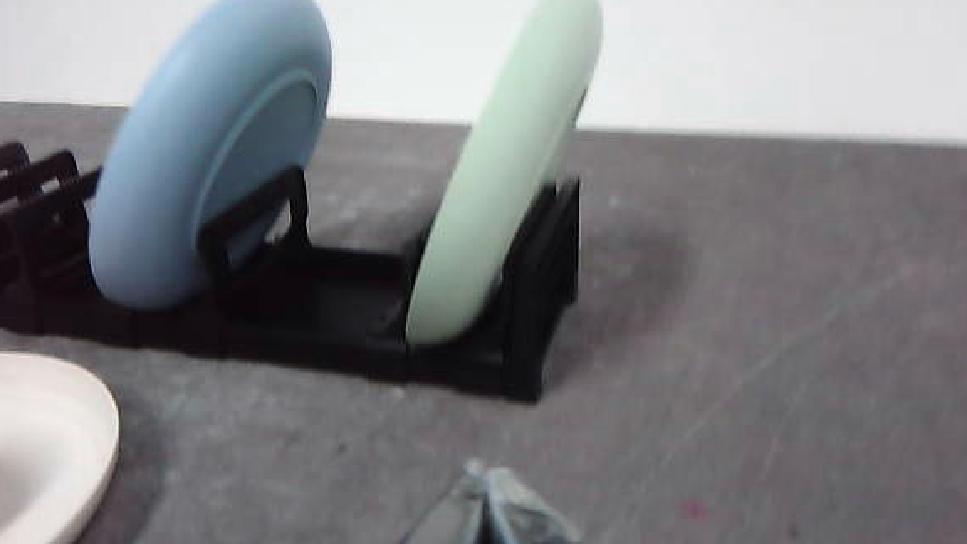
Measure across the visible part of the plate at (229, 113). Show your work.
Real span ≈ 17.8 cm
Opposite edges: (95, 278), (318, 11)
Span in the image = √((318 − 95)² + (278 − 11)²) = 348 px
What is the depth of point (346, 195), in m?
0.625
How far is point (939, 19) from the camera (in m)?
0.643
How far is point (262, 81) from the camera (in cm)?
36.2
